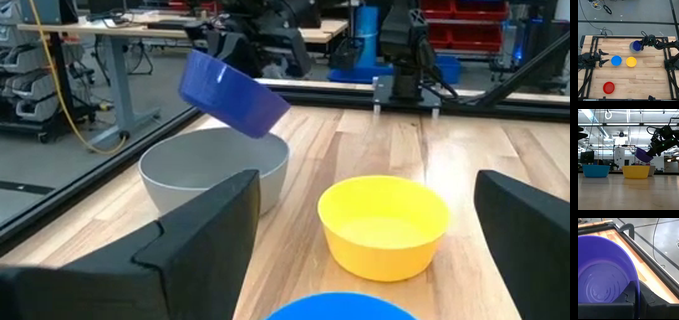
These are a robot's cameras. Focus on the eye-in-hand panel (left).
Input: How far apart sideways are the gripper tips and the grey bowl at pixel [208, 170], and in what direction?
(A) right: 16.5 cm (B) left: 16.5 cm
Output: (B)
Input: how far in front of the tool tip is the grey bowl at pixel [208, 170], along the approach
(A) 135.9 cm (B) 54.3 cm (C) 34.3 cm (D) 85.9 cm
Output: (C)
